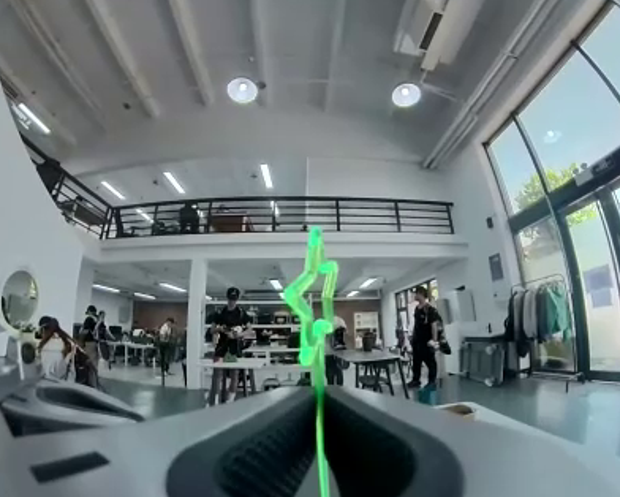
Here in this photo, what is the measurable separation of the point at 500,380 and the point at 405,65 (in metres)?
6.176

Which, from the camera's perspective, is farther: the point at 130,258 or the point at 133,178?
the point at 133,178

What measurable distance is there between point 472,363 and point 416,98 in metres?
5.016

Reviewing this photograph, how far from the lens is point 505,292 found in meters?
3.446

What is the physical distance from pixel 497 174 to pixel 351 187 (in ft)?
10.277

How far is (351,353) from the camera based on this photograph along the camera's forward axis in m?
3.022

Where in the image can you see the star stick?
(317, 339)

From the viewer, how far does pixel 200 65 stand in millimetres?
4369

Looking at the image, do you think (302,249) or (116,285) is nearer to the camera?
(302,249)

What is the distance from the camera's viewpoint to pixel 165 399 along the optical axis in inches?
124.61

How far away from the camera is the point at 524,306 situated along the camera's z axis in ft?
8.966

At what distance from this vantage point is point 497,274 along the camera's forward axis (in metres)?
3.669

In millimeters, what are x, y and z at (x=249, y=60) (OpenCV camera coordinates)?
(-1354, -4127, 4512)

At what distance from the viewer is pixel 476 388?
2877mm

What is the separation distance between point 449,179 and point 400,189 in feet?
4.244

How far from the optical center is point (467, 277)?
4538 mm

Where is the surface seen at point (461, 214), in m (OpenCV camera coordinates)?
(3.388, -0.813, 4.827)

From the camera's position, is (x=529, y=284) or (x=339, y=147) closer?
(x=529, y=284)
